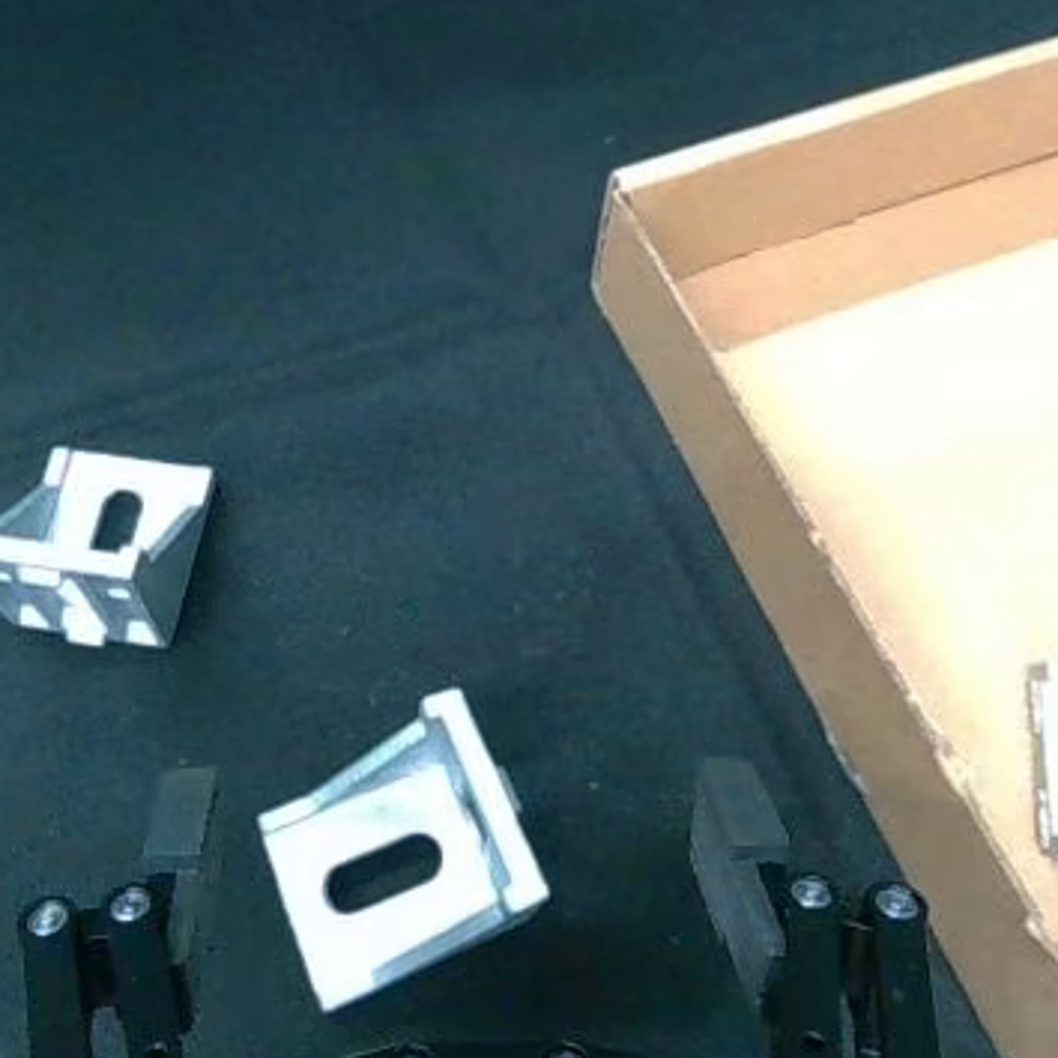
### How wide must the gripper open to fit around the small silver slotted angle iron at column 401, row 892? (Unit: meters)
0.036 meters

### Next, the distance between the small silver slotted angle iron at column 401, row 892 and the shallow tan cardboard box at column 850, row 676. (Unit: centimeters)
9.0 centimeters

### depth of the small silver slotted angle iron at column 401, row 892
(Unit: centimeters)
21.5 centimeters

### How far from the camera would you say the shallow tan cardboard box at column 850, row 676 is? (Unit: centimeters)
20.9 centimeters

